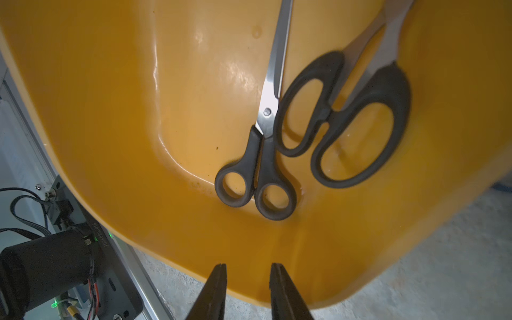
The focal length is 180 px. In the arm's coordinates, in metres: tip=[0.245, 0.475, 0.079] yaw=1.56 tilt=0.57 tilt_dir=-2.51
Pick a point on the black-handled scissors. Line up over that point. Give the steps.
Black-handled scissors: pixel (271, 177)
Spot straight below the gripper: (267, 244)
Offset right in the picture ≈ 0.003 m
Offset up in the picture ≈ 0.043 m
Picture right, in the arm's axes = (cos(yaw), sin(yaw)) = (cos(1.56), sin(1.56)) = (0.011, 1.000)
Picture up, in the arm's axes = (-sin(yaw), cos(yaw)) = (-1.000, 0.011)
Move = offset right * picture right + offset up * picture up = 0.003 * (0.011, 1.000) + 0.043 * (-1.000, 0.011) = (-0.043, 0.003) m
Target = tip + move = (0.245, 0.475) + (-0.043, 0.003) = (0.202, 0.478) m
Distance to move = sqrt((-0.043)^2 + 0.003^2) = 0.043 m
Lined up before moving (within 0.02 m)? 0.043 >= 0.02, so no
